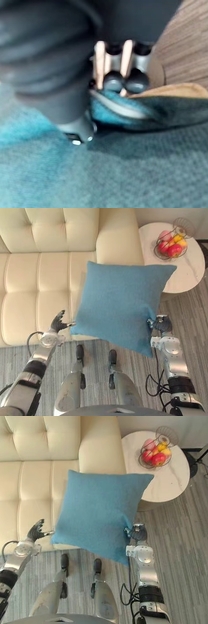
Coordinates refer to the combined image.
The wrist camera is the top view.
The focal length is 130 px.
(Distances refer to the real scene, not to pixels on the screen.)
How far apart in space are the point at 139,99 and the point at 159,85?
65.7 cm

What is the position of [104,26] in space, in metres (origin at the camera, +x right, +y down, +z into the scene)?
(0.000, -0.040, 0.069)

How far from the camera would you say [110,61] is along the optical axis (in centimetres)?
11.7

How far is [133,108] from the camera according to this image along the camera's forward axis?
3.95 inches

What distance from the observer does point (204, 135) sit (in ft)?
0.267

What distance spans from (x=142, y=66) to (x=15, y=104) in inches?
5.02

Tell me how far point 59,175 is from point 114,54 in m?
0.112

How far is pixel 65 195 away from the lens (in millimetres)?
93

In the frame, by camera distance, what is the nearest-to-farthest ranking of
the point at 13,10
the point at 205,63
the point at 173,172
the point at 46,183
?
the point at 13,10, the point at 173,172, the point at 46,183, the point at 205,63

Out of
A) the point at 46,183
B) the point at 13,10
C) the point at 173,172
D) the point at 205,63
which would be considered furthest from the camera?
the point at 205,63

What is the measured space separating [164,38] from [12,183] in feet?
3.560

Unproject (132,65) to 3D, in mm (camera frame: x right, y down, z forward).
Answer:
(26, -36, 126)

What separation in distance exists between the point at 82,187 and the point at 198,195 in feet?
0.216

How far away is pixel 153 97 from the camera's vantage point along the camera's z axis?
0.349 ft

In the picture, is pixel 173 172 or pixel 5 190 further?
pixel 5 190

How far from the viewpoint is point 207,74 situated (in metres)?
0.643

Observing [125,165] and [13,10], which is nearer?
[13,10]

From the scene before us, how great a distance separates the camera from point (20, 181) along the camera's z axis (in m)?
0.104

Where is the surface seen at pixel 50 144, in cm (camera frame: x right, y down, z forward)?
(-4.8, 3.6, 11.2)

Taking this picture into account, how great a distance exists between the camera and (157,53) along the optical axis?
3.071ft

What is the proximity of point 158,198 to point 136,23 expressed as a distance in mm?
94

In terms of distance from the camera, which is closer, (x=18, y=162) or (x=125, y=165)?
(x=125, y=165)

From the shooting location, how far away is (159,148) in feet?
0.276
